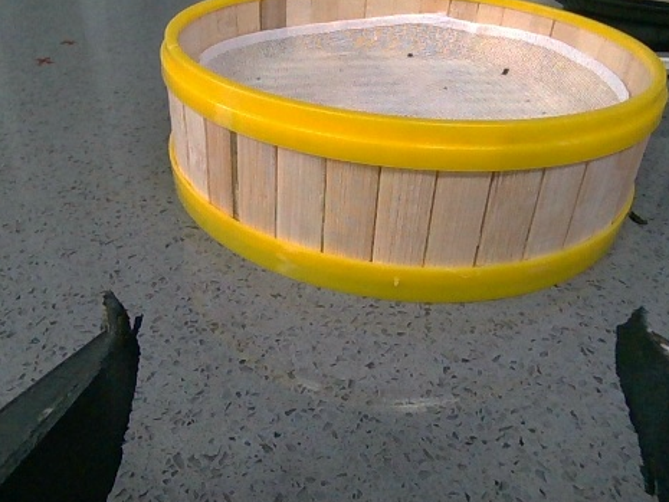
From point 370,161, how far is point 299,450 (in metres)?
0.084

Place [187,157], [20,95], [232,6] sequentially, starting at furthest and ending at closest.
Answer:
[20,95] → [232,6] → [187,157]

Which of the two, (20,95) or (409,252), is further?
(20,95)

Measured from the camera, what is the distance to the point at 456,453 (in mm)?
155

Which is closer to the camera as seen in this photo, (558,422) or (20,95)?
(558,422)

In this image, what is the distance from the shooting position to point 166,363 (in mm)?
174

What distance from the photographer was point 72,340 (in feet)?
0.587

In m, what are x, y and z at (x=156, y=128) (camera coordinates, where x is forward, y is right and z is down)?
(0.309, -0.098, -0.067)

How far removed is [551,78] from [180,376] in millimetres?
251

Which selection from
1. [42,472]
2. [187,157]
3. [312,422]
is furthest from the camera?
[187,157]

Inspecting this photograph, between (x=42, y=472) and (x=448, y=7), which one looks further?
(x=448, y=7)

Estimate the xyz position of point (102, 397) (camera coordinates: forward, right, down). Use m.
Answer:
(0.084, -0.034, 0.021)

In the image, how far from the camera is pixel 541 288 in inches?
8.34

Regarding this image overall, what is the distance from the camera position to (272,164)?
18.7 centimetres

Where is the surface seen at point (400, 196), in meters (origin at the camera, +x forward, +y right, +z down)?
(0.180, 0.021, -0.017)

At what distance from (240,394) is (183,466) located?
2.6 cm

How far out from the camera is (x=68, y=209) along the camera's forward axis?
0.784 feet

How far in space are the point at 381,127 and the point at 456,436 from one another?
3.53 inches

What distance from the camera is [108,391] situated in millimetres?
86

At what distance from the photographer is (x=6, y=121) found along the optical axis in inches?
12.08

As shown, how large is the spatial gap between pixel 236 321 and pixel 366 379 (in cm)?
4.7

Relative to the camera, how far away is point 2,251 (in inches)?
8.41

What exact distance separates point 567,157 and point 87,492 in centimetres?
16.0
